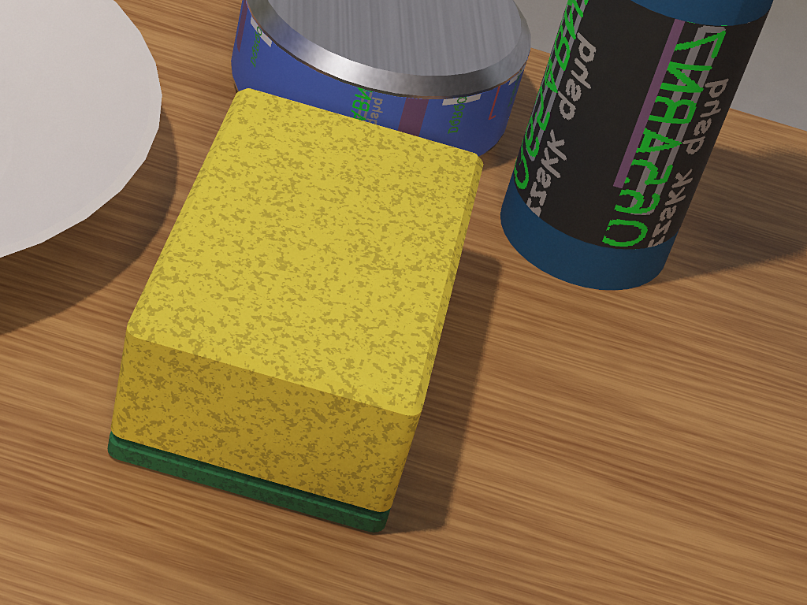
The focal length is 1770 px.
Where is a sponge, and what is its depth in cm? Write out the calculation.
Pixel: (297, 311)
Edges: (155, 265), (437, 347)
Span in the image = √((437 − 155)² + (347 − 265)²) = 294 px
Physical span ≈ 6.5 cm
Depth = focal length × physical span / span in the image = 1770 × 6.5 / 294 = 39.1 cm
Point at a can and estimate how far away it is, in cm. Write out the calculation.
Pixel: (391, 62)
Edges: (240, 9), (519, 84)
Span in the image = √((519 − 240)² + (84 − 9)²) = 289 px
Physical span ≈ 8.2 cm
Depth = focal length × physical span / span in the image = 1770 × 8.2 / 289 = 50.2 cm
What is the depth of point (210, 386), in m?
0.381
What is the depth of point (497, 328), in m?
0.466
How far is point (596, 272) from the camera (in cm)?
48.4
